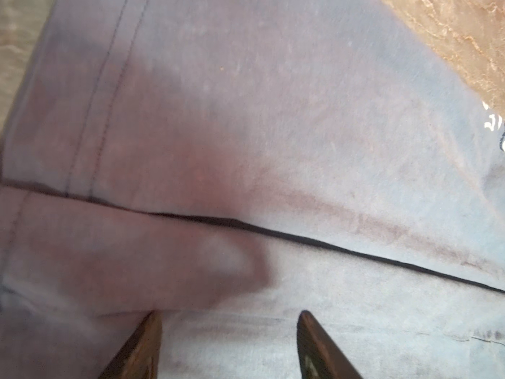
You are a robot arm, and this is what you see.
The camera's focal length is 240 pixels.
The range from the camera to the cloth seen at (251, 163) is 114 millimeters.
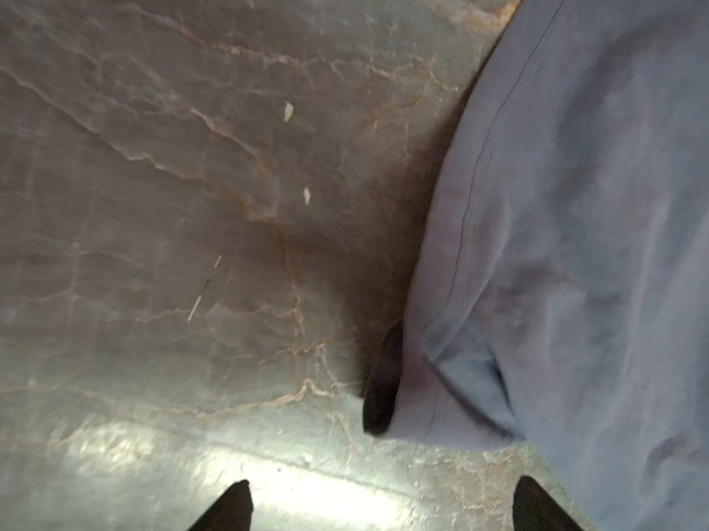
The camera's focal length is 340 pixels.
The range from the camera to the grey-blue cloth seen at (638, 322) is 188 millimeters.
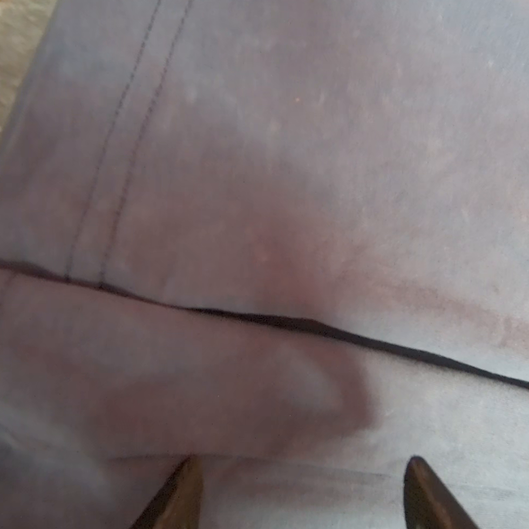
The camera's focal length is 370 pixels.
The range from the camera to the cloth seen at (329, 142) is 113 millimeters.
